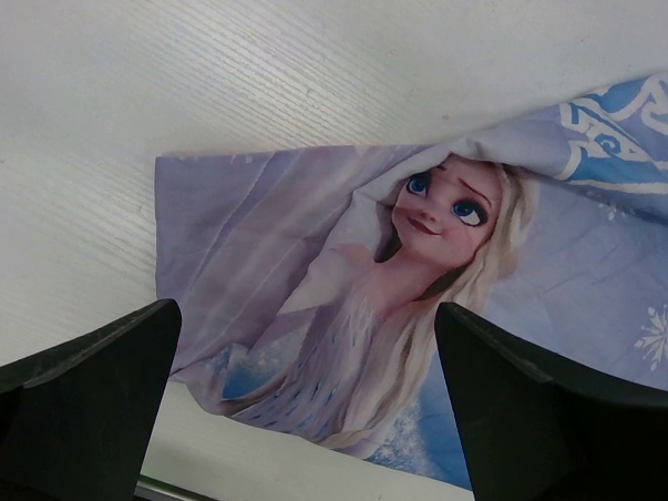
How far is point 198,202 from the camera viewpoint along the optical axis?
215 mm

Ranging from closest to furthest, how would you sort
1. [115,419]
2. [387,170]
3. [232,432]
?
[115,419]
[387,170]
[232,432]

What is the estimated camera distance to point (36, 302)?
21.6 centimetres

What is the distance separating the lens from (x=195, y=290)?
0.746 ft

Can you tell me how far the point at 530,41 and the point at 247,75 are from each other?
14.6cm

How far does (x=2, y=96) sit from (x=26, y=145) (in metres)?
0.022

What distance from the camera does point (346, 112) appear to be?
0.719 ft

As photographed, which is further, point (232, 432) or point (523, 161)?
point (232, 432)

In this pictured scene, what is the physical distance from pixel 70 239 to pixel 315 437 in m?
0.162

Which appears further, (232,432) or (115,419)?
(232,432)

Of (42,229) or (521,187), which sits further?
(521,187)

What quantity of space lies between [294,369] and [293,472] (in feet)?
0.325

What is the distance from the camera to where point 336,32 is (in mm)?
209

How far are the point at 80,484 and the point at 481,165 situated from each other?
0.216m

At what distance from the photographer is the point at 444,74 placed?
22.3 centimetres

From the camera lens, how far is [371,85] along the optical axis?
218 millimetres

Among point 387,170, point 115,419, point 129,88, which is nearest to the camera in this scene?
point 115,419

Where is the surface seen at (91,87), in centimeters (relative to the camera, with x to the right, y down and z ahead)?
(-11.1, -7.5, 19.5)

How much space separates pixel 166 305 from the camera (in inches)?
5.40

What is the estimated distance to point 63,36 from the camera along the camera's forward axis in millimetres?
189

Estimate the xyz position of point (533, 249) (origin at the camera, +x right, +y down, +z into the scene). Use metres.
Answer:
(0.116, 0.000, 0.253)

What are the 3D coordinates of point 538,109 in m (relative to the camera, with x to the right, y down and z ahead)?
(0.110, -0.076, 0.235)

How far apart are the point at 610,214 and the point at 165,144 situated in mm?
244
